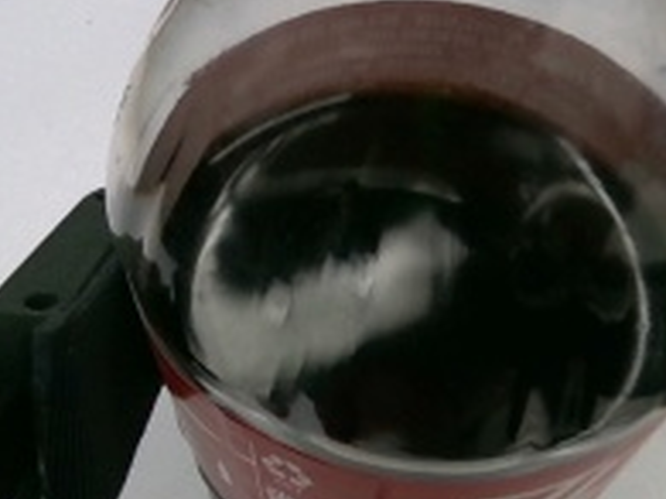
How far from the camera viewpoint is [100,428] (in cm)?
8.1

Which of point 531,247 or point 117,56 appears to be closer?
point 531,247

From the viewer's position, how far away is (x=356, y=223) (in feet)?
0.208

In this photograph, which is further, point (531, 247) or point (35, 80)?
point (35, 80)

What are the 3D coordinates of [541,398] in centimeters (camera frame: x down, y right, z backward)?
(1.3, 1.8, -6.4)

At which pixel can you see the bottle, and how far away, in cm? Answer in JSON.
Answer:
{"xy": [435, 258], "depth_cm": 6.3}

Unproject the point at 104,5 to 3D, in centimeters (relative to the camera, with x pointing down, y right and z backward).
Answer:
(-10.0, -9.4, -30.2)

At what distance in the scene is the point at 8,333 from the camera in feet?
0.247

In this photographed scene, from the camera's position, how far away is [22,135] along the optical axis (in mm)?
263

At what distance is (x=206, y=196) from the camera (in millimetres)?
69

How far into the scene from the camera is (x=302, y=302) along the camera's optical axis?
65 millimetres

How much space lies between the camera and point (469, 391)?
0.208 ft

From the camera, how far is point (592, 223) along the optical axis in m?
0.063

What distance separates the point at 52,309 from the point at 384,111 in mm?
40

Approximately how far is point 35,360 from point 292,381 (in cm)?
2.7

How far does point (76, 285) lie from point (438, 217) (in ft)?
0.134

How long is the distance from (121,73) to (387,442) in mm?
247

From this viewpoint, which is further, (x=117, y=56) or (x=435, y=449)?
(x=117, y=56)
